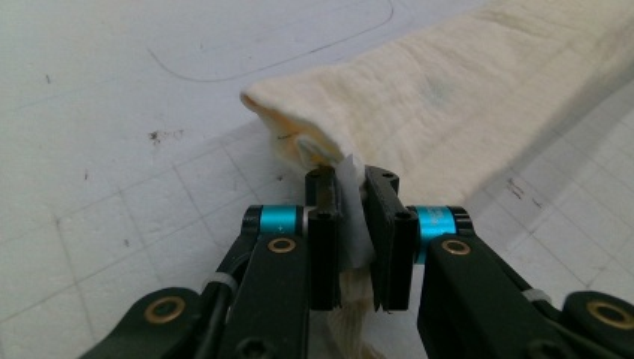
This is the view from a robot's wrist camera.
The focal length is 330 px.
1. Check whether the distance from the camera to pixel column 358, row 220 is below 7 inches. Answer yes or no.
Yes
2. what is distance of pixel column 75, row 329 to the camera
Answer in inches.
3.5
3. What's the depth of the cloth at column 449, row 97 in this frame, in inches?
6.2
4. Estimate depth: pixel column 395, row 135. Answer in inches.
4.8
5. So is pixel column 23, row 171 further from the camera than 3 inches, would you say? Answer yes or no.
Yes
